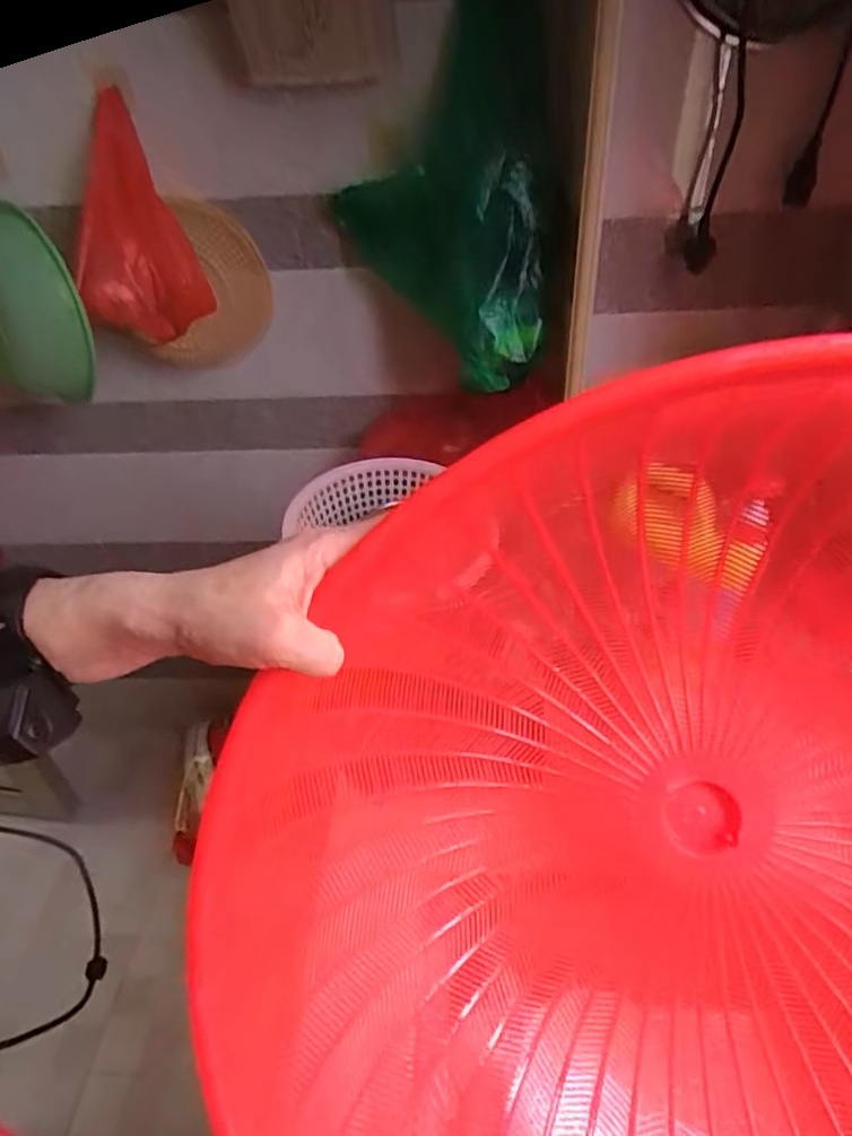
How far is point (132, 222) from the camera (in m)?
0.86
